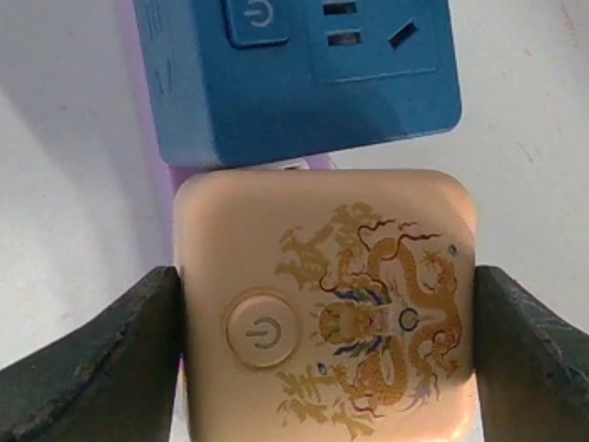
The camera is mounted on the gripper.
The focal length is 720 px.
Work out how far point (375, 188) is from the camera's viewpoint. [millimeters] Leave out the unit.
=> 134
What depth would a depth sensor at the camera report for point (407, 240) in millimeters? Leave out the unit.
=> 135
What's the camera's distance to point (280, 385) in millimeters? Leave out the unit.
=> 131
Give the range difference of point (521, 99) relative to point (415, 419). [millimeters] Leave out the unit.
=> 135
